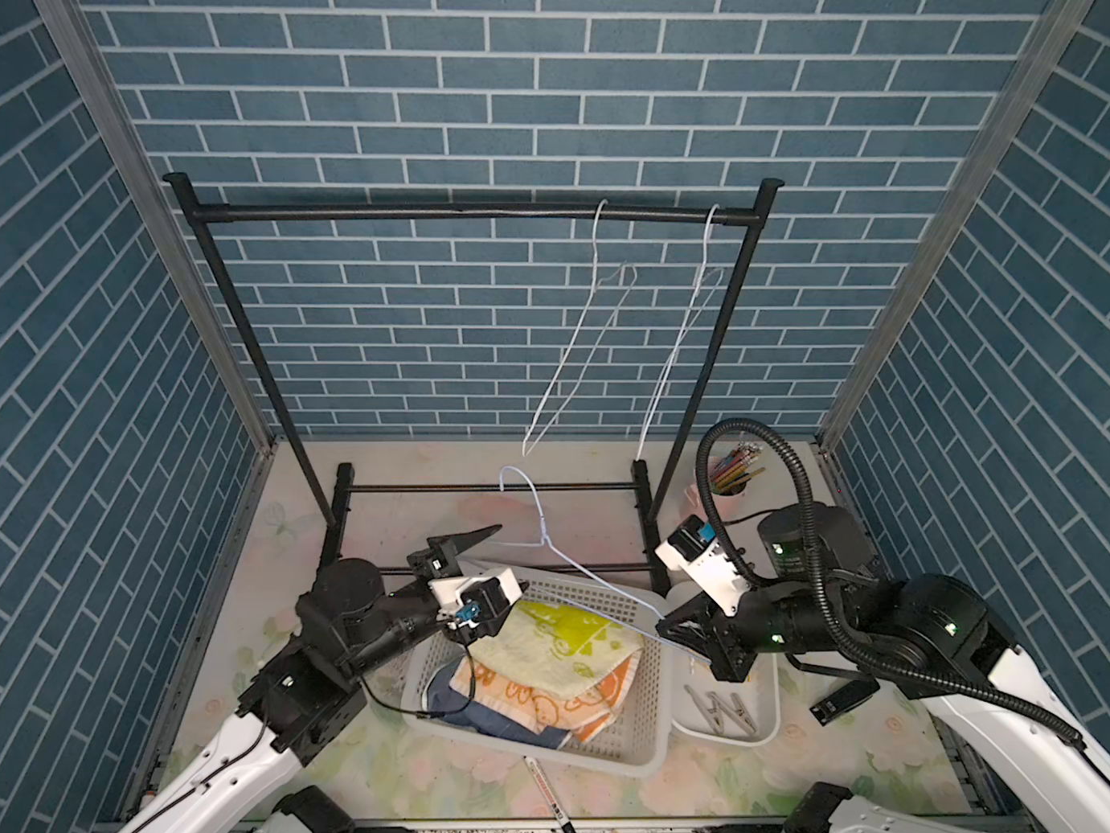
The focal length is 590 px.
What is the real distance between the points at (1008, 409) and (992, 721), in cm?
60.5
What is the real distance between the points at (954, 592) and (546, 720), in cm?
53.8
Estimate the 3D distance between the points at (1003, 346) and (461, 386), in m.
0.858
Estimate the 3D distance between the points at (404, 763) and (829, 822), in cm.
53.6
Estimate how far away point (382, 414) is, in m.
1.231
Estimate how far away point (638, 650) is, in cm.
87.8
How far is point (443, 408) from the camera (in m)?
1.222
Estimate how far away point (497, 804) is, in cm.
80.0
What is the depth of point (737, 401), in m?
1.198
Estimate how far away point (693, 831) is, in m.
0.789
